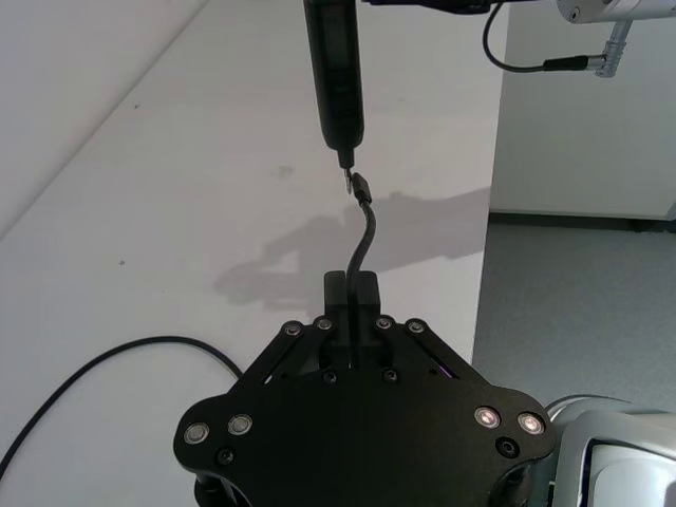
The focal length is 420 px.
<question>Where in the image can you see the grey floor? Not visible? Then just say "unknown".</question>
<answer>[576, 306]</answer>
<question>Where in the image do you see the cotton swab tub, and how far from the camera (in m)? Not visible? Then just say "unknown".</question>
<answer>unknown</answer>
